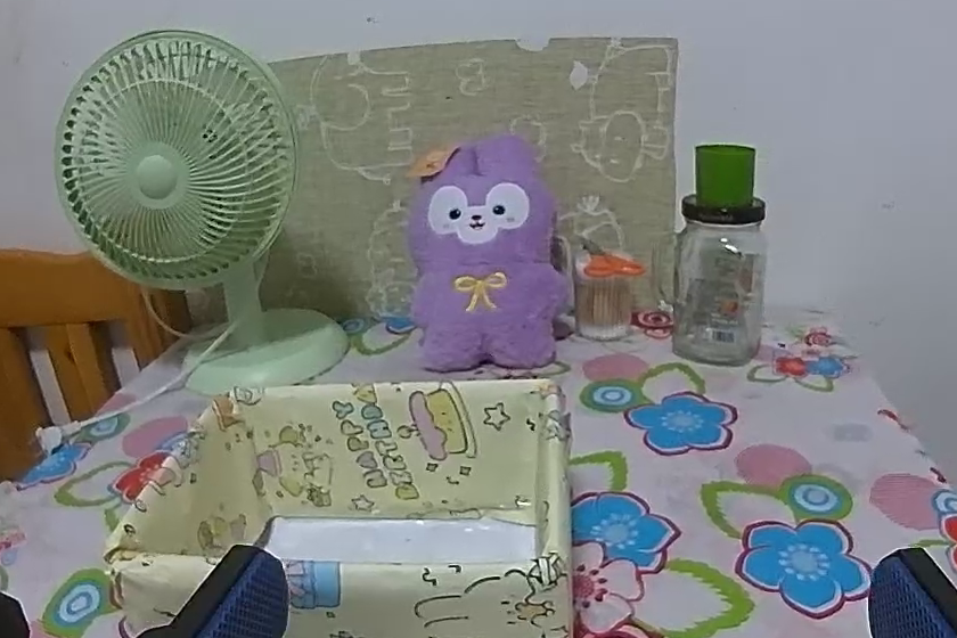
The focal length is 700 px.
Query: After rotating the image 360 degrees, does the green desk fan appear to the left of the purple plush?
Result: yes
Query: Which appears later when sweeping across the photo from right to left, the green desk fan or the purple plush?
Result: the green desk fan
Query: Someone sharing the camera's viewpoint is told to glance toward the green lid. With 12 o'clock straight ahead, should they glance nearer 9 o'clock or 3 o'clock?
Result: 3 o'clock
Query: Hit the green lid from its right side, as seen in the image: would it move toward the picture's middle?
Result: yes
